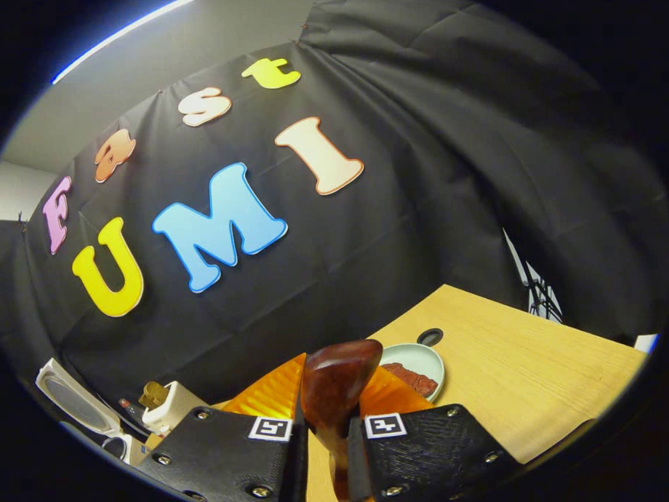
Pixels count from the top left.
The distance from the camera to point (344,302) is 624 mm.
Between point (410,313) and point (337,85), the object deeper in the scene is point (337,85).
The photo places point (267,192) at a depth of 625 mm.
The estimated depth of point (393,173) from the camera is 652 mm.
The 3D distance between point (267,192) and point (393,91) comes to 581 mm.
In this image, the depth of point (393,91) is roughly 602 mm.
The distance from point (393,173) to point (347,130) is 216 mm.
